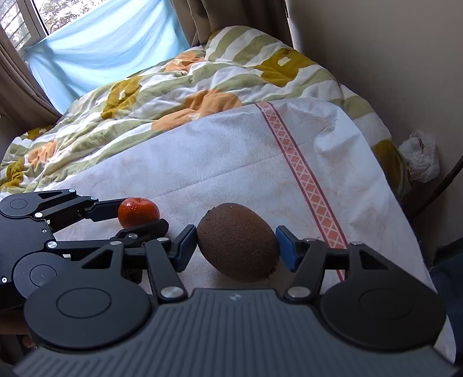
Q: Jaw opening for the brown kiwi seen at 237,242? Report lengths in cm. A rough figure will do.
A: 6
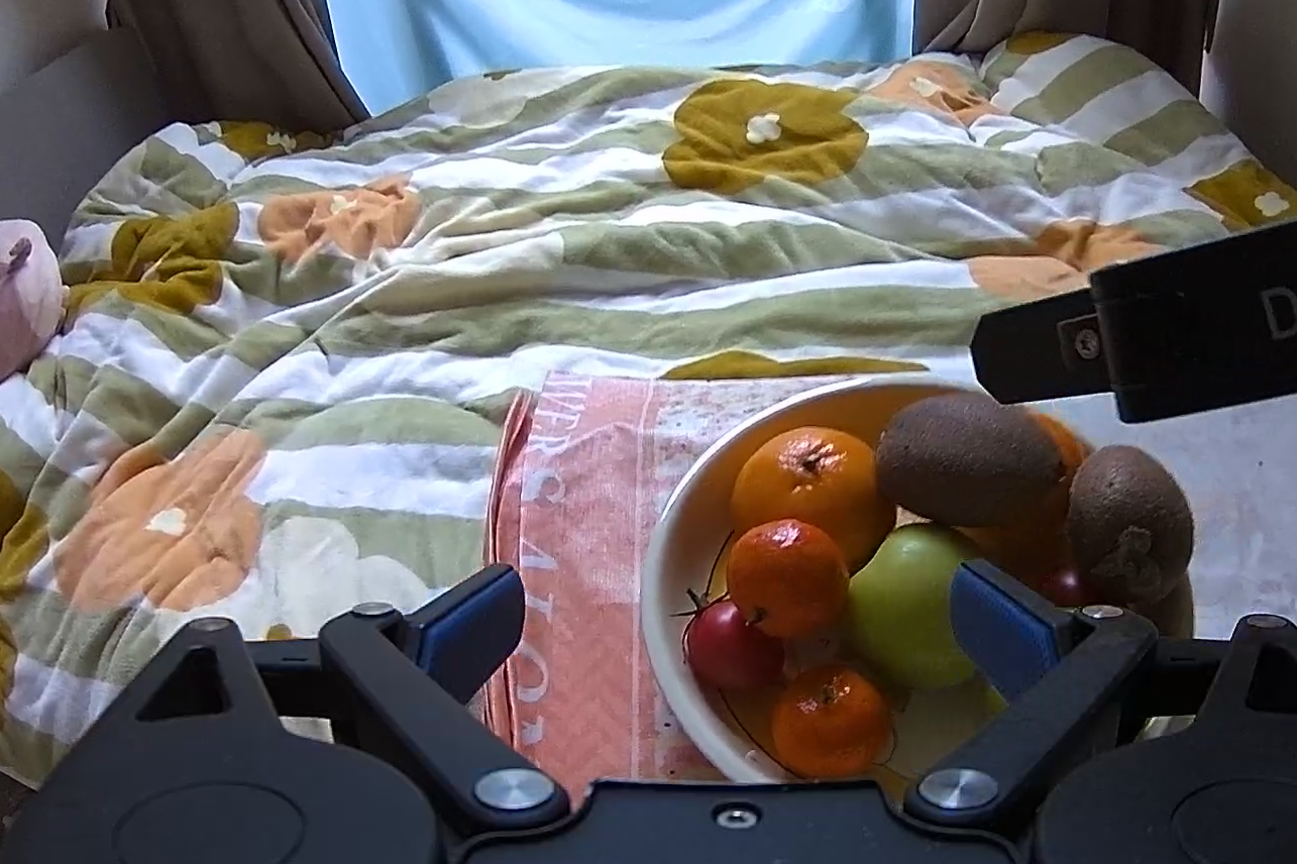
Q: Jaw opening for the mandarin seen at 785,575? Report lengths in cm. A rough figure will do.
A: 4
